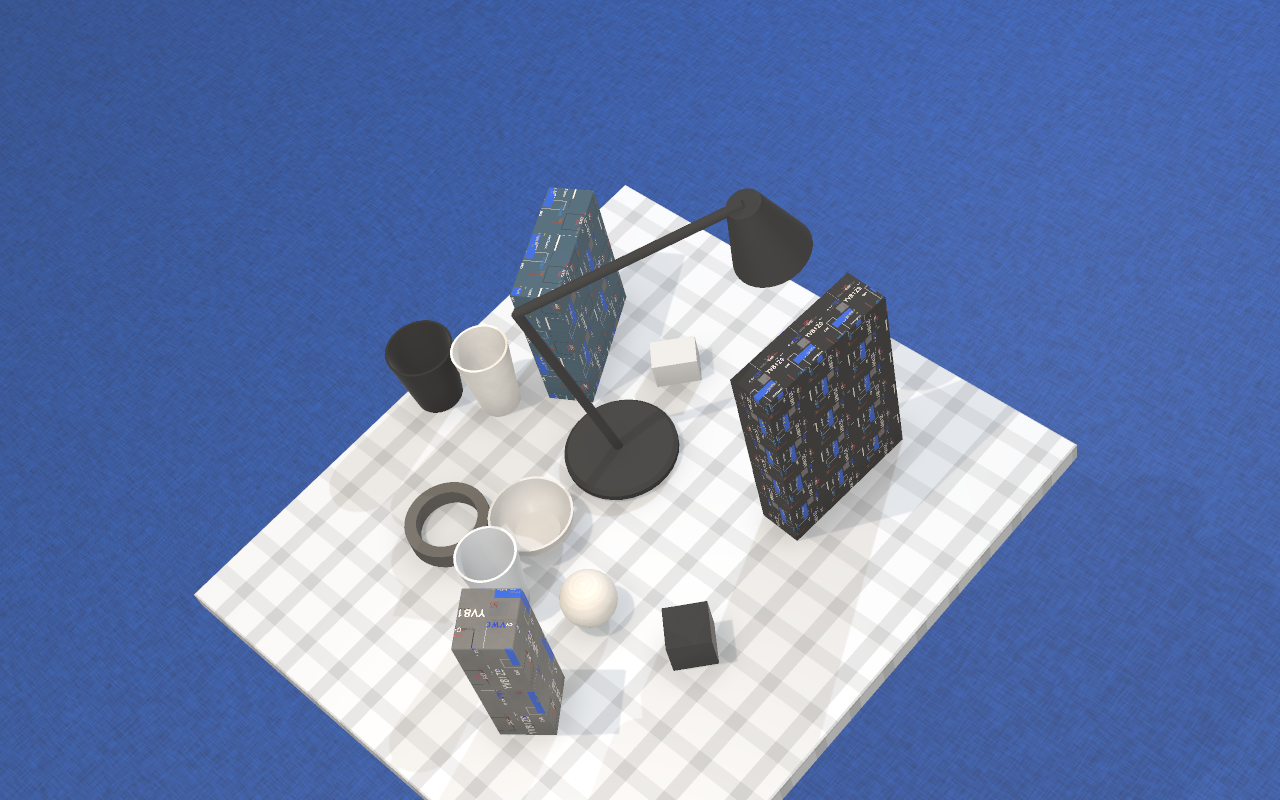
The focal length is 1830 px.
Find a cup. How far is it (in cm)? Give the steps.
Position in the image: (487, 368)
Edge pixels: (466, 329), (516, 407)
Size in the image = sqrt((516 - 466)^2 + (407 - 329)^2) = 93 px
Physical size: about 11.7 cm
Depth = focal length * physical size / size in the image = 1830 * 11.7 / 93 = 230.2 cm
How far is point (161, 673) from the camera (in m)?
2.917
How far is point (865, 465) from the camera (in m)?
2.127
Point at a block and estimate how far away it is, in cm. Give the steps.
Position in the image: (675, 361)
Edge pixels: (651, 365), (699, 357)
Size in the image = sqrt((699 - 651)^2 + (365 - 357)^2) = 49 px
Physical size: about 6.0 cm
Depth = focal length * physical size / size in the image = 1830 * 6.0 / 49 = 224.1 cm
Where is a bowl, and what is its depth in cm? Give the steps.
Position in the image: (533, 514)
Edge pixels: (505, 487), (562, 540)
Size in the image = sqrt((562 - 505)^2 + (540 - 487)^2) = 78 px
Physical size: about 9.3 cm
Depth = focal length * physical size / size in the image = 1830 * 9.3 / 78 = 218.2 cm
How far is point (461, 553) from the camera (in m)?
2.064
